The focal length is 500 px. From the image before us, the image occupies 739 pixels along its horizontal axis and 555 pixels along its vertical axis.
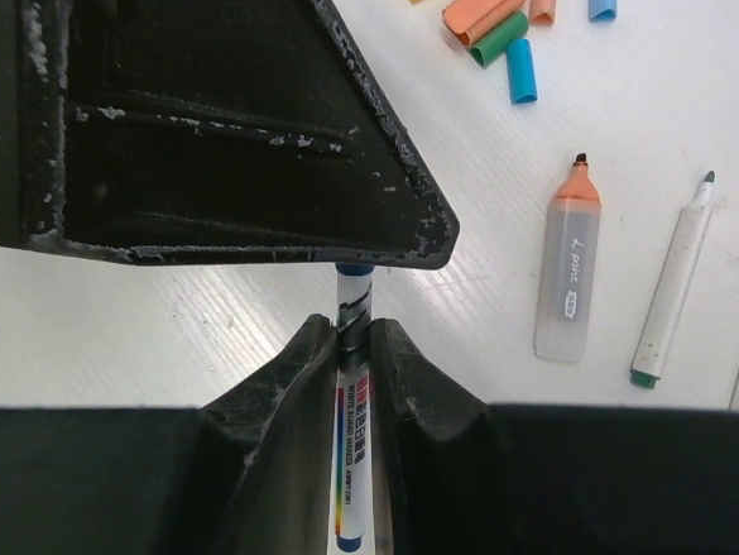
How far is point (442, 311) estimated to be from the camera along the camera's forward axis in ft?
0.838

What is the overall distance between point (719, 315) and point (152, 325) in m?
0.291

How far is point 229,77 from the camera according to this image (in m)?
0.083

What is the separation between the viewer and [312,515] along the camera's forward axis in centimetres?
8.0

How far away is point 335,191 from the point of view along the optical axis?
0.098 metres

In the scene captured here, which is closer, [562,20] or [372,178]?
[372,178]

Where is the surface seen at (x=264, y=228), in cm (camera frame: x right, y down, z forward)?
(-2.1, -1.0, 9.7)

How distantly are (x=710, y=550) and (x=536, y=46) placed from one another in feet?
0.900

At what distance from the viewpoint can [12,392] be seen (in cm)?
27.0

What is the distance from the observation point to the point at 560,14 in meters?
0.257

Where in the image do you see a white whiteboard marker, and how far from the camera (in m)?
(351, 457), 0.163 m

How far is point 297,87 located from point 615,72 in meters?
0.228

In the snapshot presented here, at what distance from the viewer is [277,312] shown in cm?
26.2

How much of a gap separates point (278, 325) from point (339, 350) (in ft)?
0.413

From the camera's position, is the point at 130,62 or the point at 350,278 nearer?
the point at 130,62

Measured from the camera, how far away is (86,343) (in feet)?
0.881

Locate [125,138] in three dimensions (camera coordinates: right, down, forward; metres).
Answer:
(-0.040, -0.023, 0.079)

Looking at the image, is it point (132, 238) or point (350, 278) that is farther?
point (350, 278)
